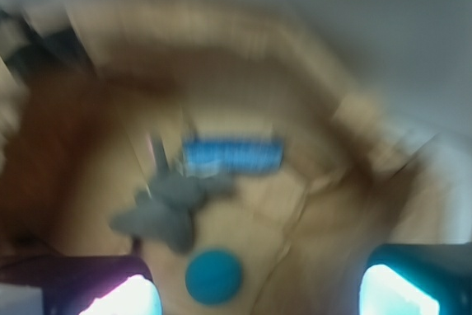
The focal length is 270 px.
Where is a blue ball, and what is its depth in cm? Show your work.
Position in the image: (212, 286)
Endpoints: (213, 250), (213, 304)
Span in the image = 304 − 250 = 54 px
Actual span ≈ 4.2 cm
Depth = focal length × actual span ÷ span in the image = 270 × 4.2 ÷ 54 = 21.0 cm
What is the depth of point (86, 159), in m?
0.226
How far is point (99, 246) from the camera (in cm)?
21.0
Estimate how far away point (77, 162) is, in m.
0.224
